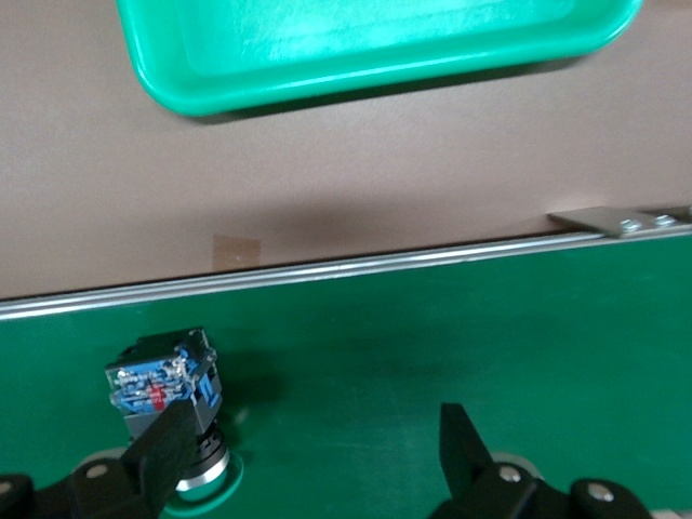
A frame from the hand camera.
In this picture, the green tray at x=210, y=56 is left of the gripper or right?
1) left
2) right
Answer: 1)
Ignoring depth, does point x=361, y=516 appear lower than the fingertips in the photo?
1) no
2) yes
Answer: 2)
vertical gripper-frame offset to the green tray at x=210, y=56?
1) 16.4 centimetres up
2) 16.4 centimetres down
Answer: 1)
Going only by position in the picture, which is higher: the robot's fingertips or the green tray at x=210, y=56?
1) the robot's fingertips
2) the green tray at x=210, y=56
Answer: 2)
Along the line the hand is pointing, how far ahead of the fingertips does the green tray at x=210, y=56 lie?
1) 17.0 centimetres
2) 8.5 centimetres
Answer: 2)
